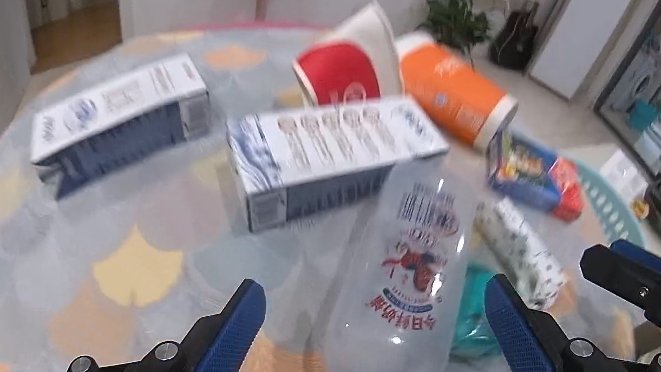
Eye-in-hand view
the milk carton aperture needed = 60 mm
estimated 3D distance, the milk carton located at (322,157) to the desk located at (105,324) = 146 mm
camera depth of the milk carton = 172 mm
